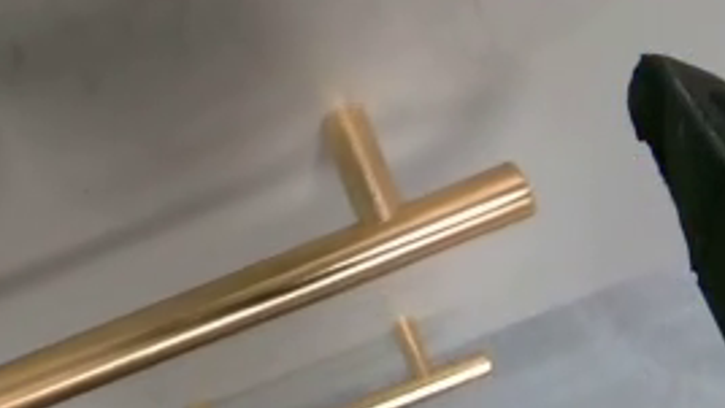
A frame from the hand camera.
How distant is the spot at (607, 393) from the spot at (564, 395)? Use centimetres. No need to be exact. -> approx. 3 cm
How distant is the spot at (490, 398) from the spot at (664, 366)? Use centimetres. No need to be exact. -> approx. 11 cm
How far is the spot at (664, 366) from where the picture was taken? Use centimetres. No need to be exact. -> approx. 62 cm
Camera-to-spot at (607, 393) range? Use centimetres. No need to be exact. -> approx. 62 cm
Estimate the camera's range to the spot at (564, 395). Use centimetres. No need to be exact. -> approx. 62 cm
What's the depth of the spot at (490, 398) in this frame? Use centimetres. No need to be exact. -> approx. 63 cm
